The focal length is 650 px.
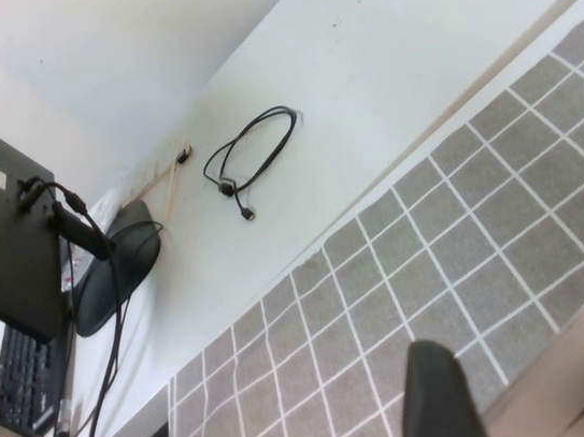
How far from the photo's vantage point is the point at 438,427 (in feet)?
0.282

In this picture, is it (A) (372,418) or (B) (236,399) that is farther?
(B) (236,399)

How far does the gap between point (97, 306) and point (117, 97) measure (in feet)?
1.277

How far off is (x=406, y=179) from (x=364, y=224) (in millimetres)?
49

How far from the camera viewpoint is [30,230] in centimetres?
74.4

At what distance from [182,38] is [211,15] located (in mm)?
58

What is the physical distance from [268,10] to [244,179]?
1.332ft

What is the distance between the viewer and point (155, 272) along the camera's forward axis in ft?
2.626

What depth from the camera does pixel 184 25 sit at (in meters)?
1.026

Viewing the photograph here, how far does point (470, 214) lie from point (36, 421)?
23.48 inches

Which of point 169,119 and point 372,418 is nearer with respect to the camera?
point 372,418

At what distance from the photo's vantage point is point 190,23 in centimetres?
102.6

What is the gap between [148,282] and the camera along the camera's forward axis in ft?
2.624

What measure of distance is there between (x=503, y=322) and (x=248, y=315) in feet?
0.870

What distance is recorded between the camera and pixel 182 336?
659 mm

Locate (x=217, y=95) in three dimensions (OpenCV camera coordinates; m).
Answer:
(-0.113, -0.188, 0.988)

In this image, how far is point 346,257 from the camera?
1.712ft

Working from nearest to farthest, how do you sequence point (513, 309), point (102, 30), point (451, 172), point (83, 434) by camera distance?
point (513, 309), point (451, 172), point (83, 434), point (102, 30)

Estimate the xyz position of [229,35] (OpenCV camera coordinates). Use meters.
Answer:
(-0.100, -0.294, 1.050)

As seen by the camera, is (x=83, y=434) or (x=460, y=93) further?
(x=83, y=434)

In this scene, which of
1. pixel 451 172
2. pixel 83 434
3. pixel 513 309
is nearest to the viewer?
pixel 513 309

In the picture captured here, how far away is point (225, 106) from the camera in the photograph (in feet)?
3.064

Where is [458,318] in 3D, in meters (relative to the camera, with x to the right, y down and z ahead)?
(0.102, 0.061, 0.403)
